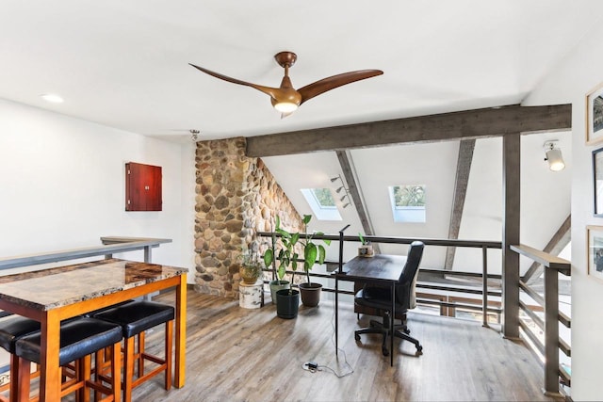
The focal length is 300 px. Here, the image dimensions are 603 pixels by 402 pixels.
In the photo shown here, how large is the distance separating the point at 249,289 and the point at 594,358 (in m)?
3.29

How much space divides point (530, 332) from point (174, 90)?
385 centimetres

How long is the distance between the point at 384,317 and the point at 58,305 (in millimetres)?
2647

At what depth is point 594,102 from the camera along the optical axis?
1595 millimetres

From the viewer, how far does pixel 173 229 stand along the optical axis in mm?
4746

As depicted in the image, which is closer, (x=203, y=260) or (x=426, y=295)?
(x=203, y=260)

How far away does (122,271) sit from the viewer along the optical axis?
7.14 feet

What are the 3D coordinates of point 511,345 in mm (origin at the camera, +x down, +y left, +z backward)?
(1379, -2005, -2900)

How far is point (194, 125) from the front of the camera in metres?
3.80

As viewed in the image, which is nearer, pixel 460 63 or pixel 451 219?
pixel 460 63

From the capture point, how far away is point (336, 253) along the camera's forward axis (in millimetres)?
7023

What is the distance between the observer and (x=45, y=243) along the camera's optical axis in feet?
10.6

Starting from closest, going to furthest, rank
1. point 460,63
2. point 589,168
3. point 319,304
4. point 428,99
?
point 589,168 < point 460,63 < point 428,99 < point 319,304

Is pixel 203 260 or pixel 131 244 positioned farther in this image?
pixel 203 260

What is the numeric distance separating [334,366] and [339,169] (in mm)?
3049

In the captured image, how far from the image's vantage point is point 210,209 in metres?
4.64

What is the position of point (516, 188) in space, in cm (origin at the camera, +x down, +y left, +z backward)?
(-12, -215, -303)

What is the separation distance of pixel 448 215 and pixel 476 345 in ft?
8.45

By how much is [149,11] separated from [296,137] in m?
2.66

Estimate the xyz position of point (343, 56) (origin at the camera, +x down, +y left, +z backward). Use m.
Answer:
(-0.98, -0.28, -2.04)

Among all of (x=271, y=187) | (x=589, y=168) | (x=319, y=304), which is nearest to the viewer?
(x=589, y=168)

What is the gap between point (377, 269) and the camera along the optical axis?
2857 millimetres

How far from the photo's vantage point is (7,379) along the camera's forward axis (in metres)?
2.42
